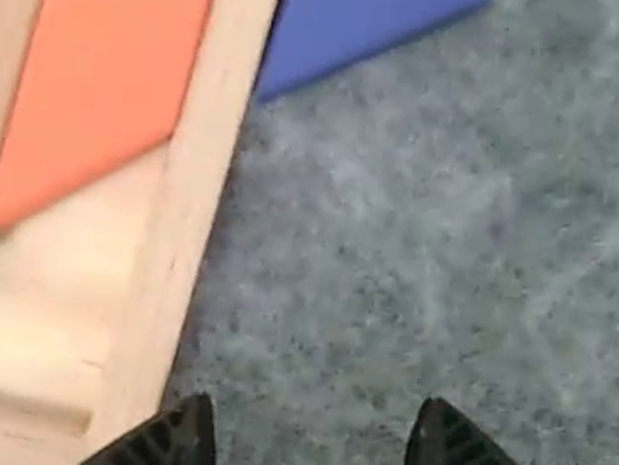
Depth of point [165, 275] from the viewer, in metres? Close to 0.128 metres.
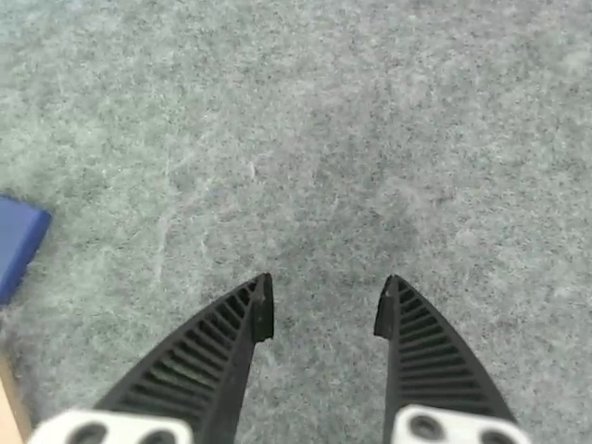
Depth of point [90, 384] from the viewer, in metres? Close to 0.168 metres.
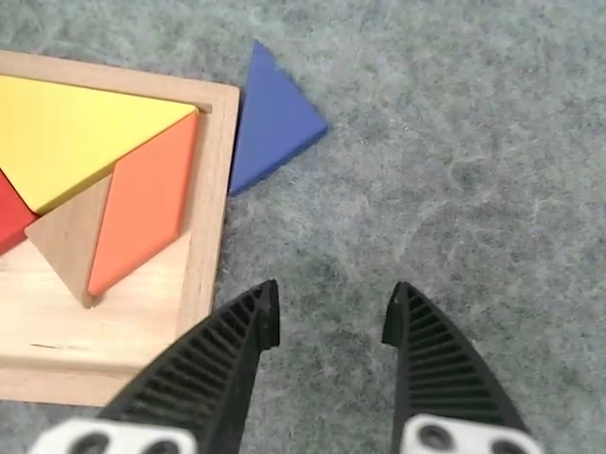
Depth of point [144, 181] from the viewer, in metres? Close to 0.157 metres.
